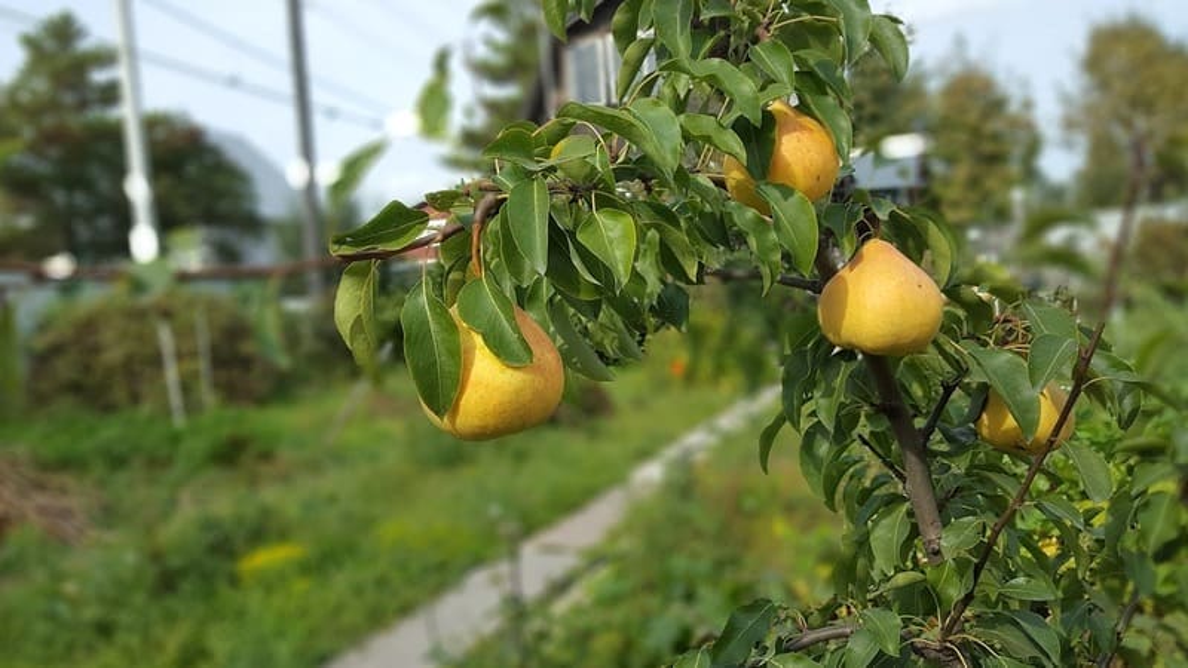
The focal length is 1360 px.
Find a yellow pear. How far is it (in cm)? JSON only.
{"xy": [502, 386], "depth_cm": 72.6}
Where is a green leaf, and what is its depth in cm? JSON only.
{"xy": [431, 348], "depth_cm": 70.2}
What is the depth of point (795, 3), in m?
0.81
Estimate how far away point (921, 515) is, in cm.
80.6
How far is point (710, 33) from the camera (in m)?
0.83
